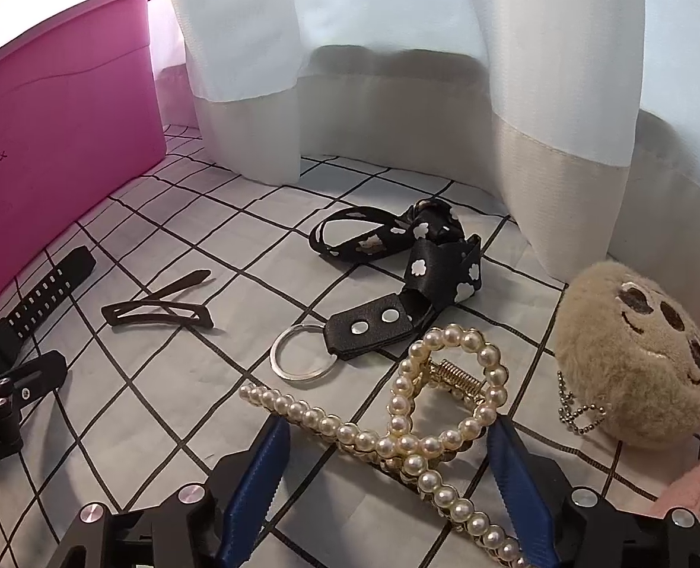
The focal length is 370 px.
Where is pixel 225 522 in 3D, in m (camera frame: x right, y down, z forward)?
(-0.029, 0.050, 0.064)

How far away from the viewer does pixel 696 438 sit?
93 millimetres

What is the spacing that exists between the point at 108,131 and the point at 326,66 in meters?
0.19

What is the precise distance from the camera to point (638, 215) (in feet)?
0.51

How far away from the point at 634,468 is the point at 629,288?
0.227ft

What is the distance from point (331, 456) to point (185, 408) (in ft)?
0.21

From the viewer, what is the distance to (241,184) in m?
0.26

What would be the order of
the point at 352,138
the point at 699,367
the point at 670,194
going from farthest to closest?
1. the point at 352,138
2. the point at 670,194
3. the point at 699,367

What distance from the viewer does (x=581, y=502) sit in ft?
0.19

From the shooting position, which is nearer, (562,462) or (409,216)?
(562,462)

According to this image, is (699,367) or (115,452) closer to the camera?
(699,367)

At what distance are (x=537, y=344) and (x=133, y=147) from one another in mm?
354

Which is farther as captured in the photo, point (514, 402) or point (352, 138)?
point (352, 138)

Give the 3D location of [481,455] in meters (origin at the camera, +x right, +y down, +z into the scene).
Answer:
(0.044, 0.057, 0.108)

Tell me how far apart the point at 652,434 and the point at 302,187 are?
0.23 m

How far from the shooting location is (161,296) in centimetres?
17.6

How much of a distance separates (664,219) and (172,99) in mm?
495

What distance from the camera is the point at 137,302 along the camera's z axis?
0.16 metres

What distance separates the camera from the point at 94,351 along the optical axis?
156 mm

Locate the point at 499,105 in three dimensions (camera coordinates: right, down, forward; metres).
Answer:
(0.068, -0.089, 0.151)

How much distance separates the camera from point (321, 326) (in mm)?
154

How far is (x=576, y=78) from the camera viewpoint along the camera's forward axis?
101 mm

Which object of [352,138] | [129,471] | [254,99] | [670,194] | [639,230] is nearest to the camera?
[129,471]
